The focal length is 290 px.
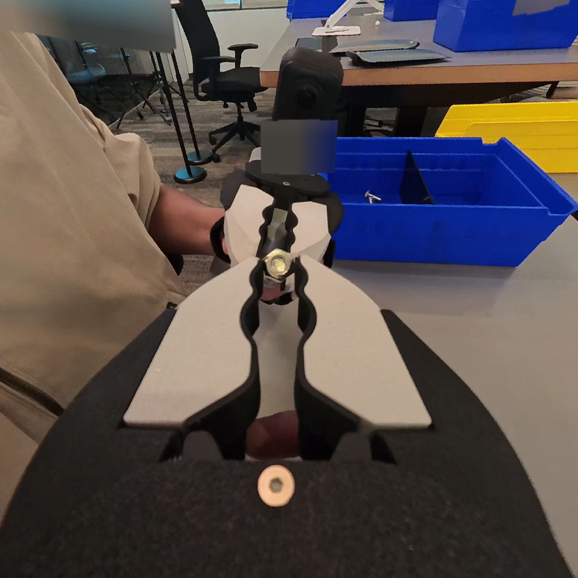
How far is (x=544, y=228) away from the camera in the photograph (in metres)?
0.365

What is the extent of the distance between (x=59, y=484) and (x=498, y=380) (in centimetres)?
37.0

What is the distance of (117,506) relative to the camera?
0.047 metres

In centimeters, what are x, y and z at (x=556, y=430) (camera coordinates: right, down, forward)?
(24.3, 12.8, 27.9)

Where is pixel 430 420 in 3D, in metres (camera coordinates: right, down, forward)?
(0.030, 0.028, 0.065)

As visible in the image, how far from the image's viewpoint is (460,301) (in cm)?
38.5

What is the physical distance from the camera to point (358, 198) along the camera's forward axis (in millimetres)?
554

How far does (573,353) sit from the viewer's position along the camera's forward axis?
1.088ft

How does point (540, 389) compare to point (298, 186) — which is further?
point (540, 389)

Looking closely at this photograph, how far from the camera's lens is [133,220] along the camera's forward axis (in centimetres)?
34.1

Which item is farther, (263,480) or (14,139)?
(14,139)

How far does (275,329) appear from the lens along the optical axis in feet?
1.182

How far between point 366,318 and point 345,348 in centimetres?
1.6

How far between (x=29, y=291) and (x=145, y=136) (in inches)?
126.47

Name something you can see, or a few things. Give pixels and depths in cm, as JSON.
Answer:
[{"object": "yellow bin", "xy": [536, 136], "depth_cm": 54.3}, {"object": "blue bin", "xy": [461, 242], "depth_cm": 39.4}]

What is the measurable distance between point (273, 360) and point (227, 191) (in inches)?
7.68

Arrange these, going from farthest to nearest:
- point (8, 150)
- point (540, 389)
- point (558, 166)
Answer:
1. point (558, 166)
2. point (540, 389)
3. point (8, 150)

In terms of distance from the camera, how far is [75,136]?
0.925 ft
